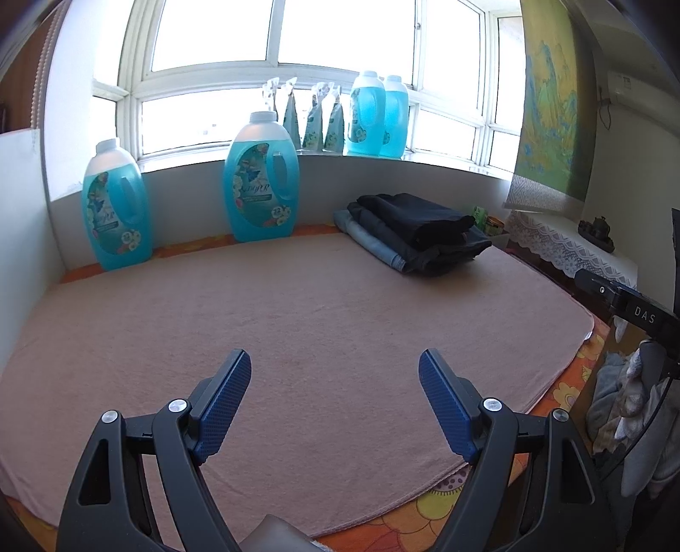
Query: How far away does the pink cloth near x=298, y=323 sit from the point where this was shot?
Result: 329 mm
Query: Compute the norm of the vector from the surface at x=130, y=250 to the pink cloth near x=298, y=323.
Result: 416 mm
Query: Nearer to camera: the surface at x=531, y=176, or the surface at x=191, y=223?
Result: the surface at x=191, y=223
Query: camera to the surface at x=281, y=141 distance pls
Result: 469 mm
